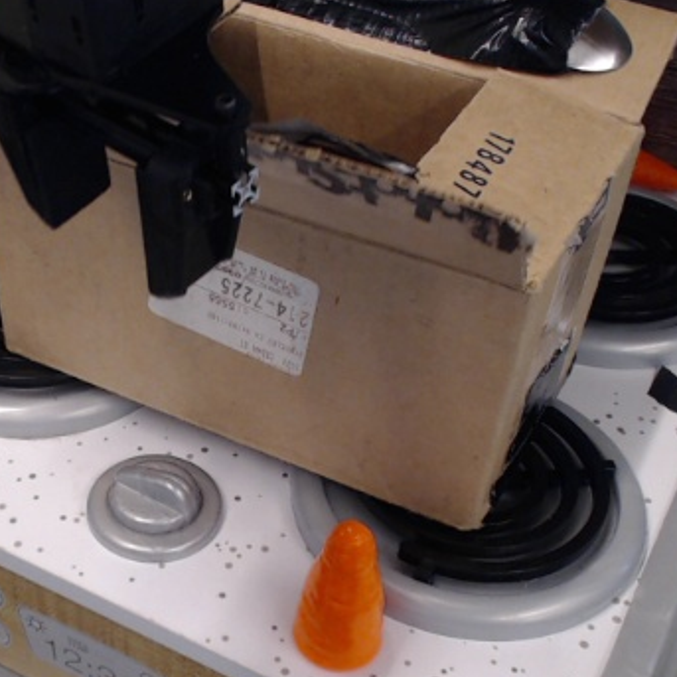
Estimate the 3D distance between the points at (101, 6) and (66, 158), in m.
0.079
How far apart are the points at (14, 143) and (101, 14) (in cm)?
6.7
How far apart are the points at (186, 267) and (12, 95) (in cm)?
6.8
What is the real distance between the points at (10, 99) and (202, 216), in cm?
6.6
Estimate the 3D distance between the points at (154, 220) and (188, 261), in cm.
1.6
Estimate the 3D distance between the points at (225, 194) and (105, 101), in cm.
5.0
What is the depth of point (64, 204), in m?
0.370
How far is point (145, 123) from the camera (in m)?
0.317
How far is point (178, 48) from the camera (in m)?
0.306
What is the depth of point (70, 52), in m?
0.299
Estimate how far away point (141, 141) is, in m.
0.315
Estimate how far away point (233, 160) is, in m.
0.298
